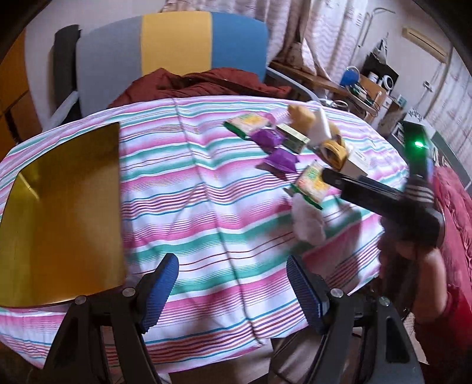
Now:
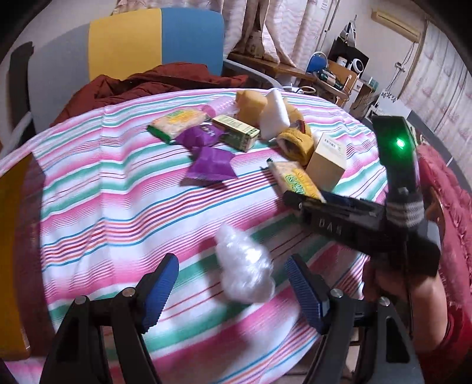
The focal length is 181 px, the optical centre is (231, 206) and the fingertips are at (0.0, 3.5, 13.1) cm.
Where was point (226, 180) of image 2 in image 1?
[288, 172]
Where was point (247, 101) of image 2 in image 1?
[300, 115]
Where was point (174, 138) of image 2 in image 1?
[249, 135]
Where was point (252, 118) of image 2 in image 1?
[303, 129]
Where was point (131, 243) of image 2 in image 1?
[224, 203]
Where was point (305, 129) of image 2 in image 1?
[341, 142]
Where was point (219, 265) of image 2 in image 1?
[293, 219]
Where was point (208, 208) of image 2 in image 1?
[280, 187]
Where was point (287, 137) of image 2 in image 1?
[327, 146]
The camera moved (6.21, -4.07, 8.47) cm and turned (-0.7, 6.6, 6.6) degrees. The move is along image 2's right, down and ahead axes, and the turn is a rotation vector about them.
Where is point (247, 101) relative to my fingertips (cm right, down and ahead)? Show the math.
Same point in image 1: (300, 115)
Lens distortion: too large to triangulate
Depth by eye ≈ 27.9 cm
Right of the camera ≈ 2.6 cm
Down from the camera ≈ -18.3 cm
Offset = (right, down, depth) − fingertips = (2.6, -18.3, 27.9) − (0.0, 3.5, 13.1) = (2.6, -21.8, 14.8) cm
Is that point where the fingertips would close? no
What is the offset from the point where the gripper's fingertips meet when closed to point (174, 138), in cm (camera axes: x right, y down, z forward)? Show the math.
Same point in image 1: (249, 135)
Lens distortion: too large to triangulate
Depth by eye ≈ 24.3 cm
Right of the camera ≈ -8.4 cm
Down from the camera ≈ -10.0 cm
Offset = (right, down, depth) − fingertips = (-8.4, -10.0, 24.3) − (0.0, 3.5, 13.1) = (-8.4, -13.5, 11.2) cm
Is that point where the fingertips would close? no
